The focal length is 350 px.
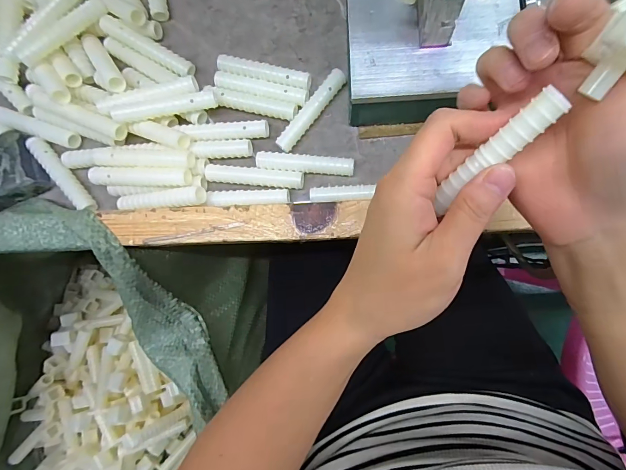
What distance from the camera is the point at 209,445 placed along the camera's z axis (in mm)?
250

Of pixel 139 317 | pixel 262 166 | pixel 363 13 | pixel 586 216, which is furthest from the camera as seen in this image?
pixel 139 317

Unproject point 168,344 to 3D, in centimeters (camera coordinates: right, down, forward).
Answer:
(-14.6, 11.3, 37.8)

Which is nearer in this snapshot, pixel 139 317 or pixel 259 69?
pixel 259 69

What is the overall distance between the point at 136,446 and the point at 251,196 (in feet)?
1.24

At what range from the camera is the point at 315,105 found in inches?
11.36

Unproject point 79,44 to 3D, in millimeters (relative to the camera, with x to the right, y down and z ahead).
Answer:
(-200, -165, 326)

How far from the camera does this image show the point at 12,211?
315 mm

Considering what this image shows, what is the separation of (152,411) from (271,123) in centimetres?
41.7

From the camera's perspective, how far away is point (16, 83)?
32.7 cm

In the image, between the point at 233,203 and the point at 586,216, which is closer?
the point at 586,216

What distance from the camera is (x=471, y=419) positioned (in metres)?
0.30

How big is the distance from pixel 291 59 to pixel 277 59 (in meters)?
0.01

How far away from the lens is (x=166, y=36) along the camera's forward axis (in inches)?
12.94

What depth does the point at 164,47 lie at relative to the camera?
12.54 inches

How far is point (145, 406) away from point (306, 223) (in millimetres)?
377

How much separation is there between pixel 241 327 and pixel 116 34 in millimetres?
349

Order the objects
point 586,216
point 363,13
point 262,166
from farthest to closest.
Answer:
point 262,166
point 363,13
point 586,216

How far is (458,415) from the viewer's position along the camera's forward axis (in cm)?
31.0

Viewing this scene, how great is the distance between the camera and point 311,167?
0.938 feet

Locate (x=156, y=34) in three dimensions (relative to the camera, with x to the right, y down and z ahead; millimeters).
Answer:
(-134, -174, 320)

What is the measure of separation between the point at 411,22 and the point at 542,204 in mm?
162
